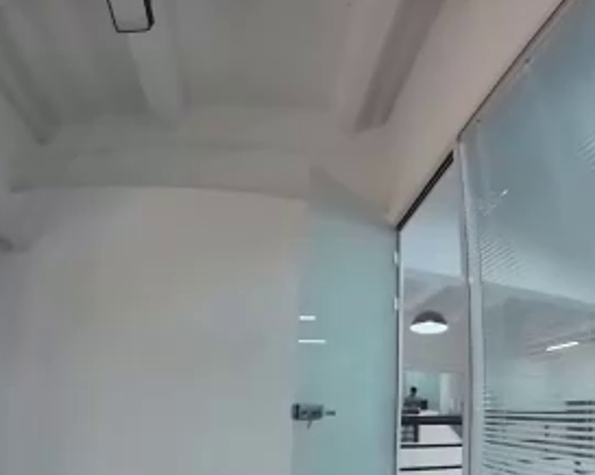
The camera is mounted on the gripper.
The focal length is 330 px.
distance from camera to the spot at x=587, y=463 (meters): 0.5
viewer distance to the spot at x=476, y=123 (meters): 1.5
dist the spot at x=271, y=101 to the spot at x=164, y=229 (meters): 1.4
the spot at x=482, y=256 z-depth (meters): 1.2
